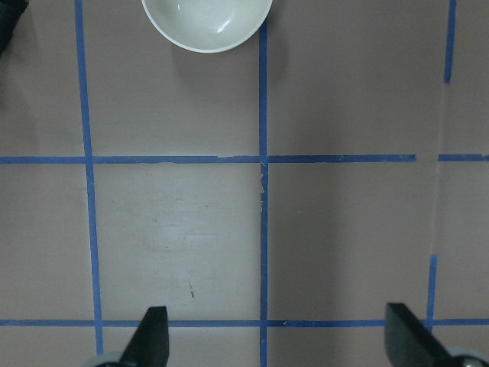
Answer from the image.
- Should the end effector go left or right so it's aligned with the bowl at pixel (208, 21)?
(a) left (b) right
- a
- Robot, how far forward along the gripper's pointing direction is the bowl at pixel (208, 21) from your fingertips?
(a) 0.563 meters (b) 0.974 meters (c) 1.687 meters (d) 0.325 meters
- d
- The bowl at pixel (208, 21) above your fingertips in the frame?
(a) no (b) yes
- b
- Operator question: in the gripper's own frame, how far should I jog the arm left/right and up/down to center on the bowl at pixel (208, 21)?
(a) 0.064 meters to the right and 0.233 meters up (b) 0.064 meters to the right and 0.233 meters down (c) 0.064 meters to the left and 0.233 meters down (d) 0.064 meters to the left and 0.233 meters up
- d
